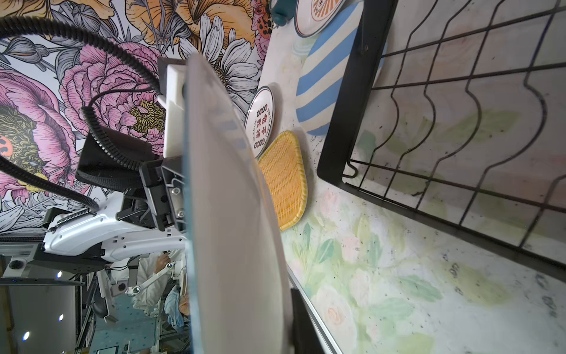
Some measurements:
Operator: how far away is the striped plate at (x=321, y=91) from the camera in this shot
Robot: I'd say 14.8 inches.
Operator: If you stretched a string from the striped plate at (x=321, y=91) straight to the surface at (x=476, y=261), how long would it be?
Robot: About 12.6 inches, straight-line.
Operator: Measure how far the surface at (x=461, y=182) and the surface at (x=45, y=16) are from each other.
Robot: It comes to 32.2 inches.
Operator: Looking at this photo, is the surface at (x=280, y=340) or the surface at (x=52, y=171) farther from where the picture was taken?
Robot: The surface at (x=52, y=171) is the more distant one.
